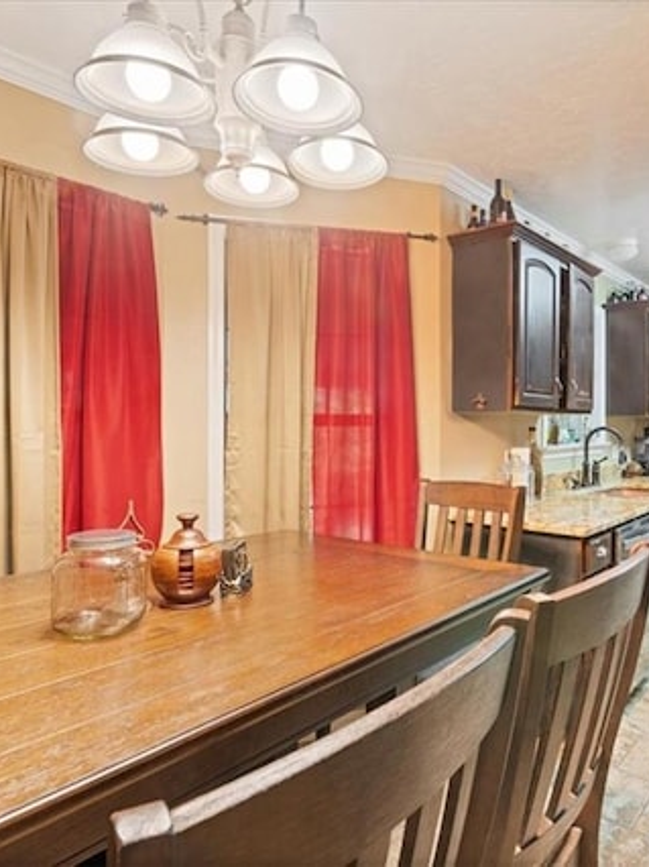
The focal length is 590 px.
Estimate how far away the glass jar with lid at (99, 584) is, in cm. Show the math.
Endpoints: (99, 528), (99, 638)
Physical span ≈ 23.3 cm
Span in pixels = 638 - 528 = 110 px
Depth = focal length * physical span / span in pixels = 590 * 23.3 / 110 = 125.0 cm
